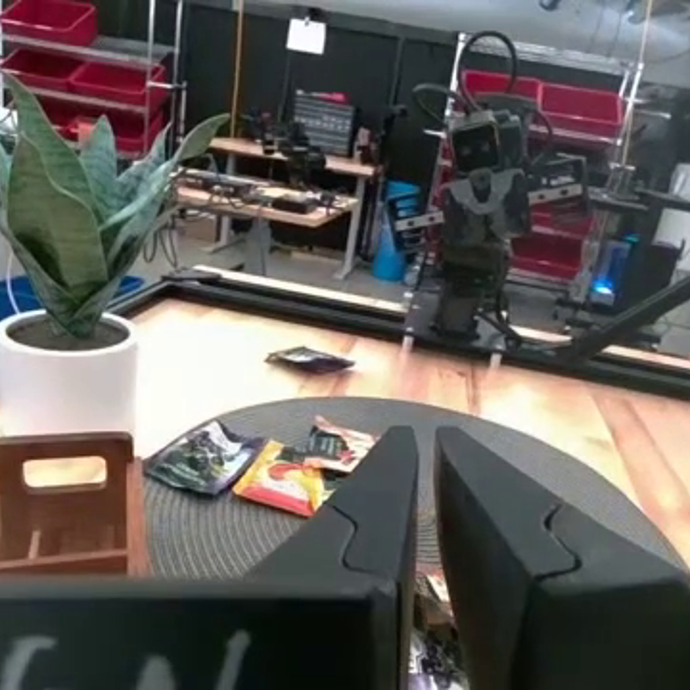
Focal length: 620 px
Would lining up on the potted plant mean heading right? True or false? -> false
Quick check: fingertips to the potted plant, along the approach axis, how far? -> about 27.1 cm
